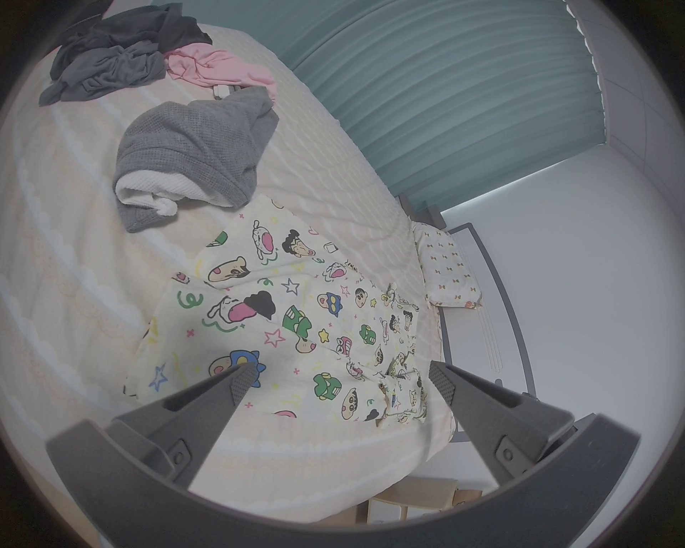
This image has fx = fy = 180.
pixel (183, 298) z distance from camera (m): 0.133
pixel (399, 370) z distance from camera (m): 0.427
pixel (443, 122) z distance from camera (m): 0.992
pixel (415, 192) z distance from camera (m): 1.526
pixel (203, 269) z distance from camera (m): 0.165
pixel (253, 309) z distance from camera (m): 0.193
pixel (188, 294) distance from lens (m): 0.138
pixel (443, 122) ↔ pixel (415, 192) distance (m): 0.645
